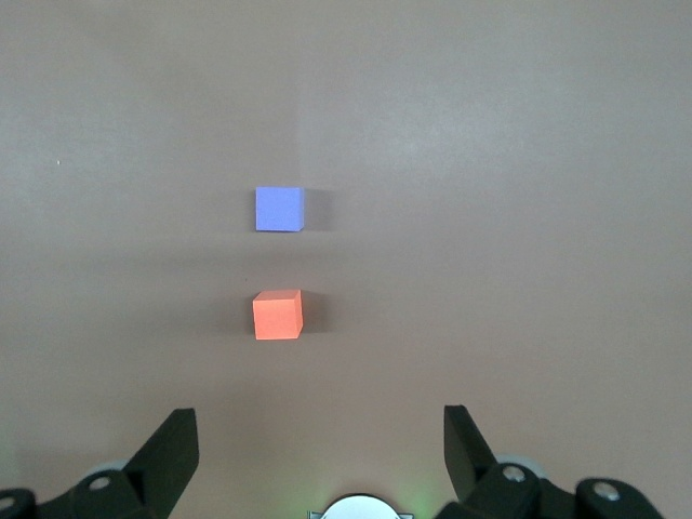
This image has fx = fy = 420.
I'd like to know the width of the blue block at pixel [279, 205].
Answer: ~6.5 centimetres
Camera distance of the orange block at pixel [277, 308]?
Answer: ~61.0 centimetres
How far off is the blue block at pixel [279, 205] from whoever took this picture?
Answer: ~58.4 centimetres
